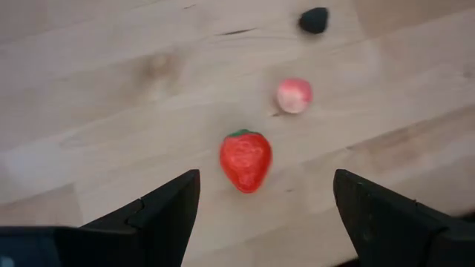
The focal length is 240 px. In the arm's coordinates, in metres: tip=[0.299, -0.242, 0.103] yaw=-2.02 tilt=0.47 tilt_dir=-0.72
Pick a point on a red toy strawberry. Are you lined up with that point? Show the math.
Red toy strawberry: pixel (246, 150)
Spot straight below the gripper: (241, 171)
Error right in the picture ≈ 0.005 m
Error up in the picture ≈ 0.016 m
Picture right, in the arm's axes = (cos(yaw), sin(yaw)) = (cos(-2.02), sin(-2.02)) = (-0.434, -0.901)
Picture up, in the arm's axes = (-sin(yaw), cos(yaw)) = (0.901, -0.434)
Move = error right × picture right + error up × picture up = 0.005 × (-0.434, -0.901) + 0.016 × (0.901, -0.434) = (0.012, -0.011) m
New position = tip + move = (0.299, -0.242) + (0.012, -0.011) = (0.311, -0.253) m
Distance to move = √(0.012² + (-0.011)²) = 0.016 m
Lined up (within 0.02 m)? 0.016 < 0.02, so yes
